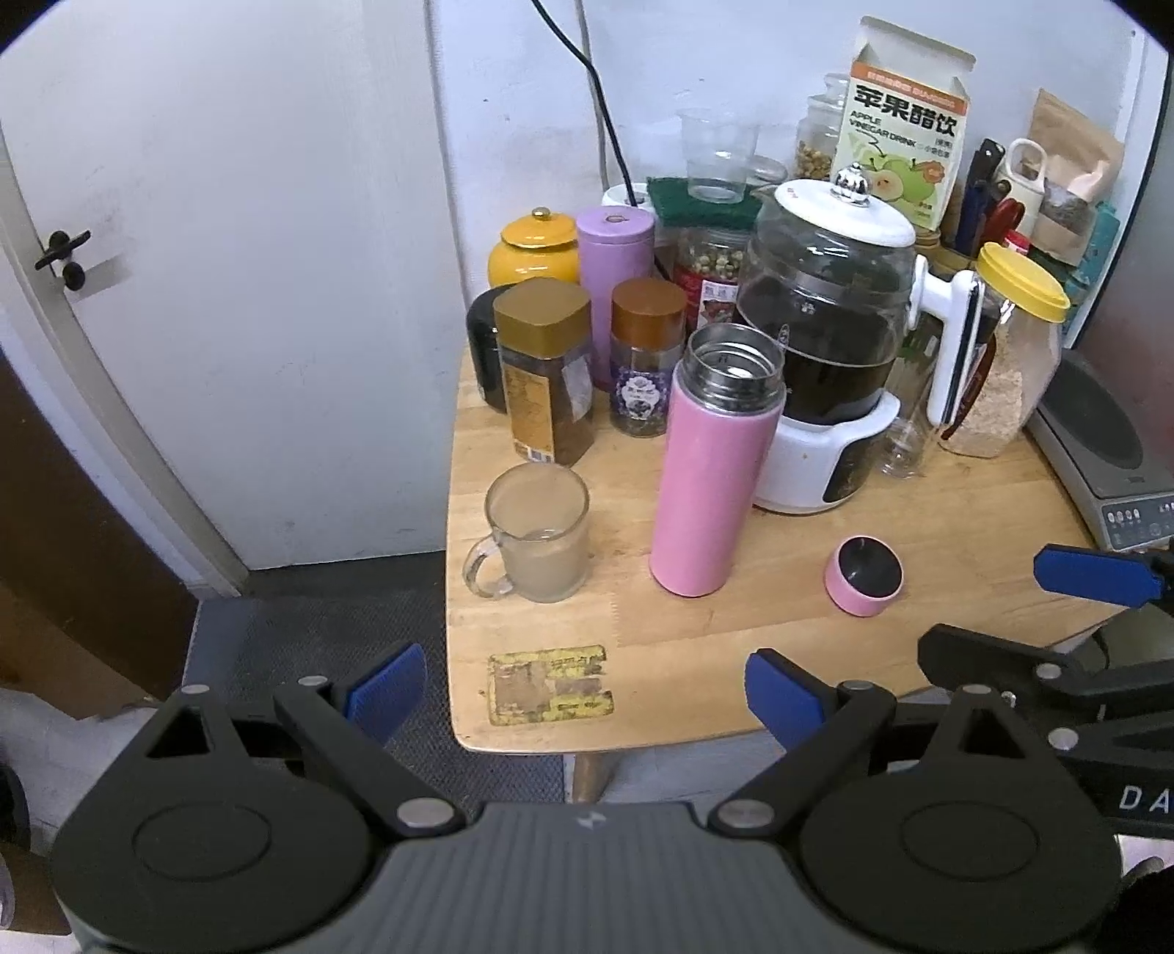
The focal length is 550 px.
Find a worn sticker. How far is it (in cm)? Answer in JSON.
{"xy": [551, 685], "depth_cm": 37.0}
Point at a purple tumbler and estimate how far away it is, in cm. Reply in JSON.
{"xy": [615, 279], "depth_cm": 43.9}
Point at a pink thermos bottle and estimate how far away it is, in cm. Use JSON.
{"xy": [709, 470], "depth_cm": 29.8}
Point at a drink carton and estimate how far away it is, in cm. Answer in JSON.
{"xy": [907, 125], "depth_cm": 30.2}
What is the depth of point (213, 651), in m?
1.00
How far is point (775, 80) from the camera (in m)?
0.43
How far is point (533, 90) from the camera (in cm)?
42.9
